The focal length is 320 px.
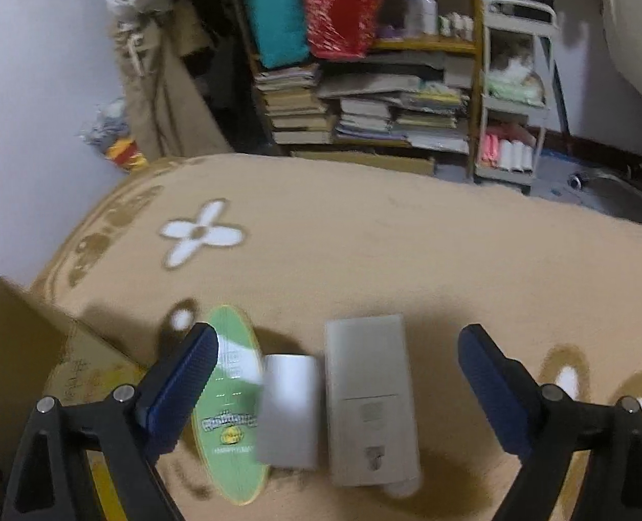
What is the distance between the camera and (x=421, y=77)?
782mm

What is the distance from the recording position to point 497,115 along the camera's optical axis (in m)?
0.810

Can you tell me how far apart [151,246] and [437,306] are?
287 mm

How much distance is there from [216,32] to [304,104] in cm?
42.3

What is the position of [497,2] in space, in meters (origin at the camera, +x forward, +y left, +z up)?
(0.470, -0.415, 0.607)

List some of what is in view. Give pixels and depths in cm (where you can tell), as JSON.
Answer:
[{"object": "small white cart", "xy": [511, 105], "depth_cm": 63.1}, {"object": "tan rug", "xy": [389, 257], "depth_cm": 24.8}, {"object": "white adapter", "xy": [287, 410], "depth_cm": 14.3}, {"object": "cluttered wooden bookshelf", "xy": [374, 53]}]

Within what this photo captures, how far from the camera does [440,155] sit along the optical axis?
2.974 feet

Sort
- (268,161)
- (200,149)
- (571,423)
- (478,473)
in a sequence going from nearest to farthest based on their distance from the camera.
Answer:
1. (571,423)
2. (478,473)
3. (268,161)
4. (200,149)

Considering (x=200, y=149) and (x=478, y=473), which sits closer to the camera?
(x=478, y=473)

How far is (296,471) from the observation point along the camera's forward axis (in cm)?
16.1

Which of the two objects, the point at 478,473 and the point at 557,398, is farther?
the point at 478,473

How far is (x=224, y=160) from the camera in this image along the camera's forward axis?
0.409 meters

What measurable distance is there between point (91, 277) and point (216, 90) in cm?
89.4

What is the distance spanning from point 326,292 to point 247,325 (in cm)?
6.4

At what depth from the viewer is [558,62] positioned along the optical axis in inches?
26.11

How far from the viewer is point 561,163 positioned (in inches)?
34.22

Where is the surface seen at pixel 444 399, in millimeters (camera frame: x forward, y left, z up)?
(172, -75, -87)

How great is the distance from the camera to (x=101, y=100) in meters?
0.859
